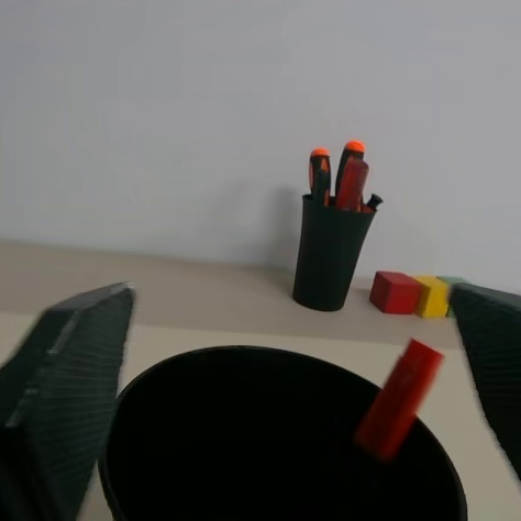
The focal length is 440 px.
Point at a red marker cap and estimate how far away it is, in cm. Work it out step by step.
Pixel: (397, 399)
Edge pixels: (381, 389), (417, 410)
Span in pixels = √((417 - 381)² + (410 - 389)²) = 42 px
Physical span ≈ 1.2 cm
Depth = focal length · physical span / span in pixels = 440 · 1.2 / 42 = 12.6 cm
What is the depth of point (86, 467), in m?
0.072
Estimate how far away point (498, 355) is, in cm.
8.0
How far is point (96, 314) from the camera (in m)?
0.078
